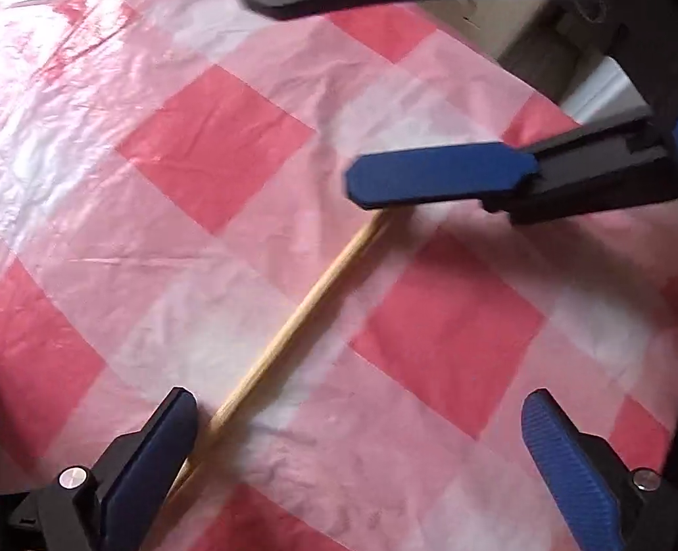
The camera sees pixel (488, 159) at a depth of 11.9 cm.
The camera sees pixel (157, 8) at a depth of 15.4 cm.
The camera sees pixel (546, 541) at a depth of 11.6 cm.
